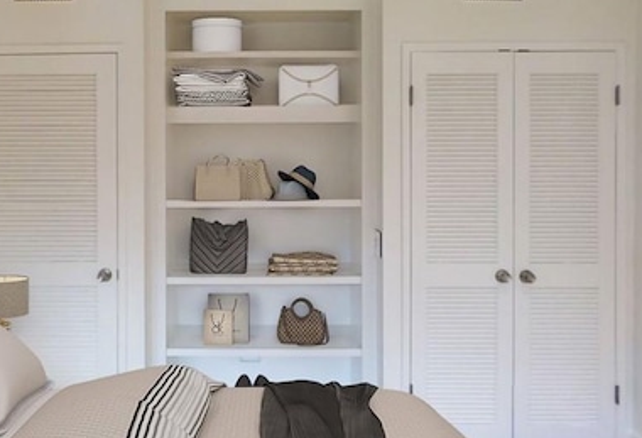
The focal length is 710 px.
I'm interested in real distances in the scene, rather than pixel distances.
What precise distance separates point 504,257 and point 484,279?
14 centimetres

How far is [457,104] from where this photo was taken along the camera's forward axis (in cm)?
342

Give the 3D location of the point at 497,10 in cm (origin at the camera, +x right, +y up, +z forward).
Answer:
(85, 100, 341)

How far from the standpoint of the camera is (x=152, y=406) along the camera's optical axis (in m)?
1.75

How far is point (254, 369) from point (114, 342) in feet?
2.71

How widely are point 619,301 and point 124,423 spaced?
2.66 metres

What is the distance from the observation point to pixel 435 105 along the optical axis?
3.41 metres

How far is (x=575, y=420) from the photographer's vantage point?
350cm

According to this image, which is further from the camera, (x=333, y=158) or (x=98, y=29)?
(x=333, y=158)

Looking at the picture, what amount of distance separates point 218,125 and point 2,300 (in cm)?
154

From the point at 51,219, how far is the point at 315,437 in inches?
85.3

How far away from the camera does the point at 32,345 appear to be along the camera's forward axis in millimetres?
3440

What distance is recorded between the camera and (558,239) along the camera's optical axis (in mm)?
3455

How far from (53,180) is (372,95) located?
64.1 inches

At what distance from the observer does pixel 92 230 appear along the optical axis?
340cm

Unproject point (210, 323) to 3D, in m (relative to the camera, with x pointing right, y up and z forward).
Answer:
(-0.57, -0.53, 3.59)

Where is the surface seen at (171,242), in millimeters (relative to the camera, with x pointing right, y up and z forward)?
(-806, -127, 3774)

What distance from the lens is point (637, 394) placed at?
3479 millimetres

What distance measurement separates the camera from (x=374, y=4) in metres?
3.55
